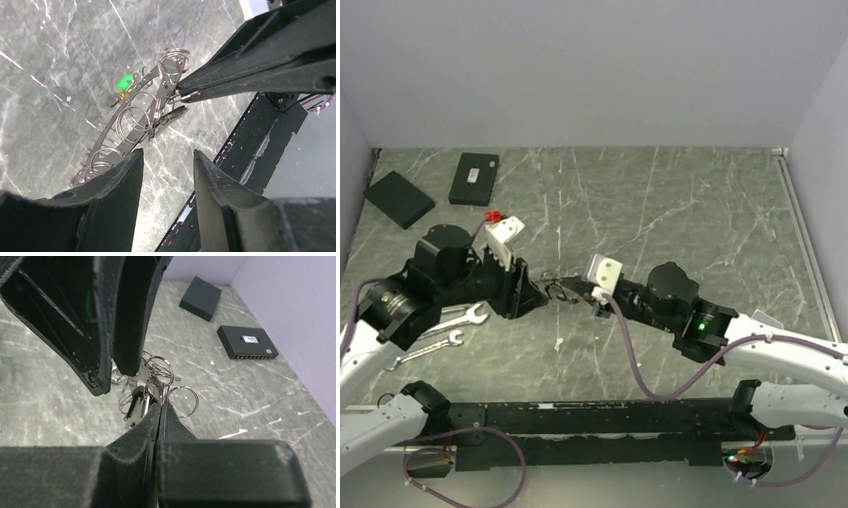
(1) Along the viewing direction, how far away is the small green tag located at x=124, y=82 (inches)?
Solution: approximately 15.3 inches
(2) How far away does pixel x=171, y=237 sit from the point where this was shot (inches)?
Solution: approximately 14.4 inches
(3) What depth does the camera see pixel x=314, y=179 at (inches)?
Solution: approximately 18.7 inches
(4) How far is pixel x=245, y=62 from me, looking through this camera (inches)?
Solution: approximately 4.8 inches
